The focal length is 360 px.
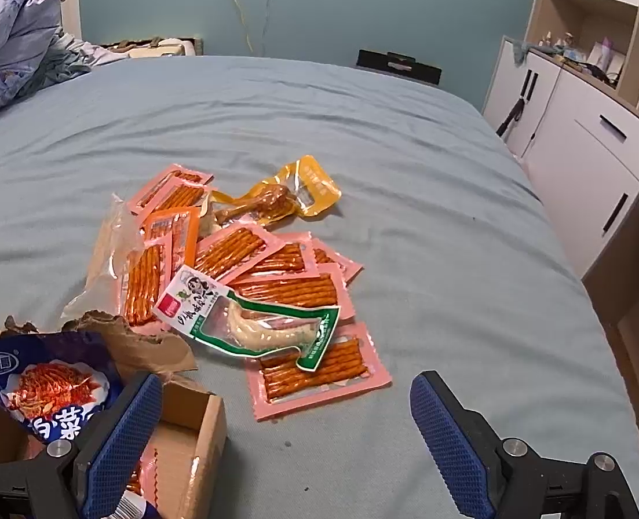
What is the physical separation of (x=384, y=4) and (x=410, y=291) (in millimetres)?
1864

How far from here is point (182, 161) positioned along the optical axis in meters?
0.464

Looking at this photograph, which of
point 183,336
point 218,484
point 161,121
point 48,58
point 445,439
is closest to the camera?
point 445,439

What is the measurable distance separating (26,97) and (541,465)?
118.0 cm

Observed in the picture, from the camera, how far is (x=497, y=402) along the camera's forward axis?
10.72 inches

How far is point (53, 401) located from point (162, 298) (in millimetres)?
133

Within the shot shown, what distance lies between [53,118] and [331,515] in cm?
82.5

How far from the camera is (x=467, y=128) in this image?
0.729 m

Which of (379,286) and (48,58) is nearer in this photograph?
(379,286)

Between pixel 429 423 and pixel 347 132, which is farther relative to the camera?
pixel 347 132

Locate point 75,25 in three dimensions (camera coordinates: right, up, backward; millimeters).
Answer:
(-1566, 1622, -1590)

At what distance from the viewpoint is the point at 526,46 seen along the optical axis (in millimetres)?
1316

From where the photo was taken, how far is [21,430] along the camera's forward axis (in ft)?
0.570

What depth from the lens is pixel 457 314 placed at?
0.338 meters

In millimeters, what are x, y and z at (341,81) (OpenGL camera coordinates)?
(64, 454, -840)

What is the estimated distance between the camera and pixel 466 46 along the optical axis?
5.339 feet

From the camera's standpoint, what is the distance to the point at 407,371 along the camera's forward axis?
28.4 centimetres

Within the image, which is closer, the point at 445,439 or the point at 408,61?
the point at 445,439

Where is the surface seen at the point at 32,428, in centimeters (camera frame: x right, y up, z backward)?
(-15.1, -8.9, -12.8)

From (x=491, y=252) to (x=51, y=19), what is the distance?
131.7 cm

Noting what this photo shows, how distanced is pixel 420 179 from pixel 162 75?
0.692m

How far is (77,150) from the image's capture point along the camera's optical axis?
46.4cm

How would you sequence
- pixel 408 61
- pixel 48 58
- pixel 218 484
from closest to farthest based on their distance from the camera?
pixel 218 484
pixel 48 58
pixel 408 61
